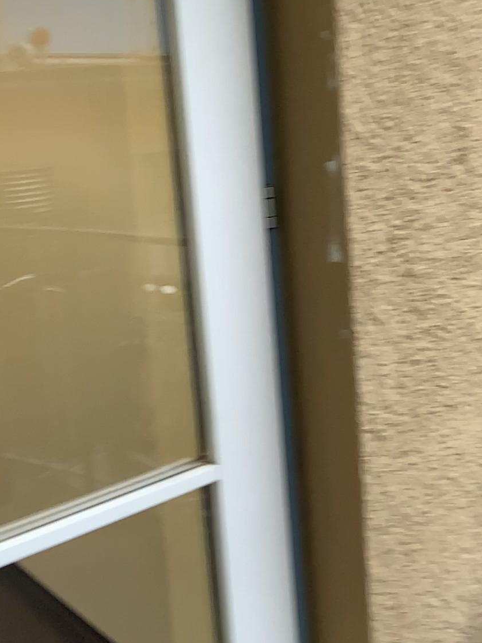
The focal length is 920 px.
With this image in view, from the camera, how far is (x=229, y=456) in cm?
145

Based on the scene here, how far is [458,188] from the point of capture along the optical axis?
1.47m

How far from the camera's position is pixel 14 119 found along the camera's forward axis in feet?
8.06

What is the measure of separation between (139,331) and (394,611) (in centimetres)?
86

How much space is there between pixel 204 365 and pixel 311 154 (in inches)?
14.0

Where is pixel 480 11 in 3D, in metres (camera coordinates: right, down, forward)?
(0.39, -0.50, 1.44)

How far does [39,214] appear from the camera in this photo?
245 centimetres

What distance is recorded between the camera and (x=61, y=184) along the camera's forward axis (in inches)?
90.8

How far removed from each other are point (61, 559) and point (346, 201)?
1833 mm

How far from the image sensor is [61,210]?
7.65ft

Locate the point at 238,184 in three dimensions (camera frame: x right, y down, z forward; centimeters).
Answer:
(0, -21, 138)

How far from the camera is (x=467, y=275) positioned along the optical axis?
59.6 inches

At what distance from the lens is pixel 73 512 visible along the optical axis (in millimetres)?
1288

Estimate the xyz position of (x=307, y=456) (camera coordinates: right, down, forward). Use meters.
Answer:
(0.11, 0.22, 1.51)

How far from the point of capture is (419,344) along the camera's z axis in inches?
57.7
